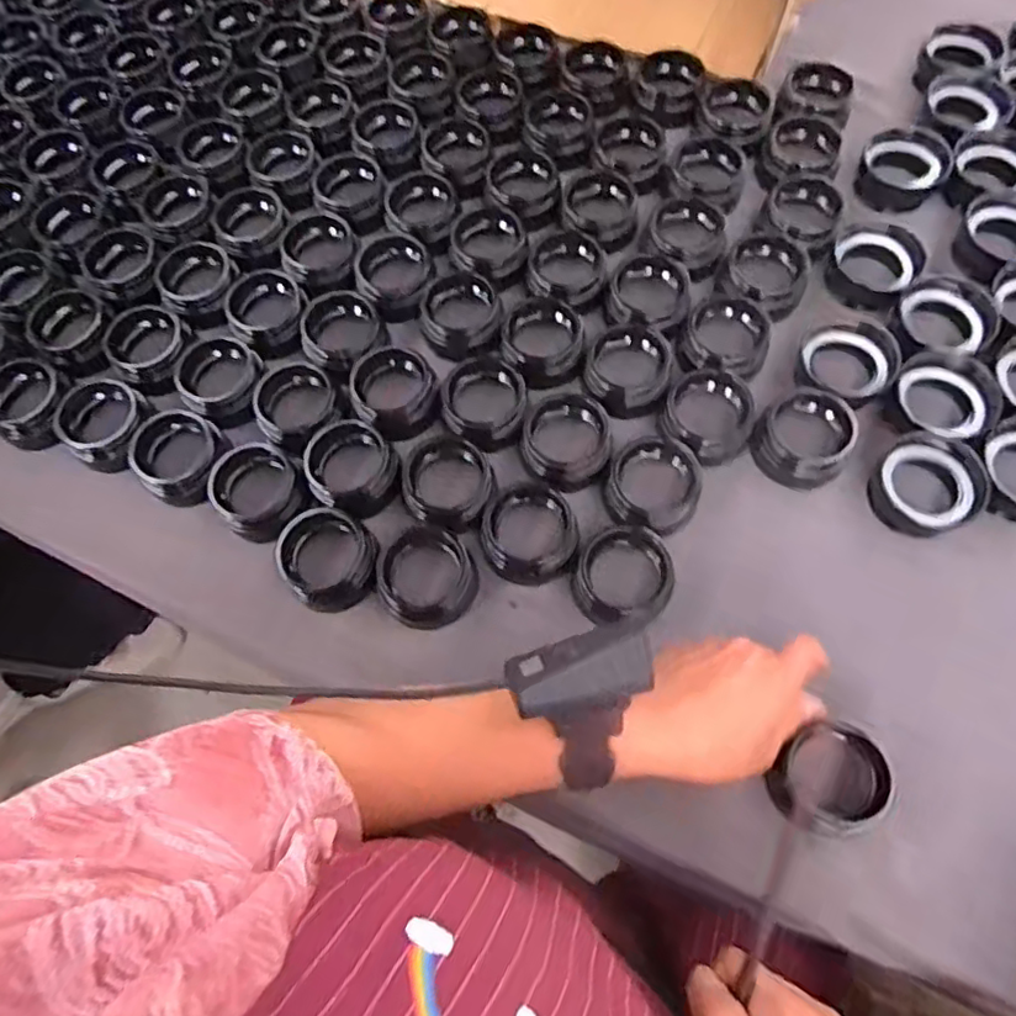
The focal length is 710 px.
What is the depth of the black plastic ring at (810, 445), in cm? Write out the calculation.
Opposite edges: (748, 439), (858, 438)
Physical size ≈ 7.9 cm
Apparent size = √((858 - 748)² + (439 - 438)²) = 110 px
Distance = focal length × physical size / apparent size = 710 × 7.9 / 110 = 51.0 cm
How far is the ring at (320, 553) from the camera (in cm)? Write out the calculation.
Opposite edges: (326, 507), (326, 613)
Physical size ≈ 7.3 cm
Apparent size = 613 - 507 = 106 px
Distance = focal length × physical size / apparent size = 710 × 7.3 / 106 = 48.9 cm
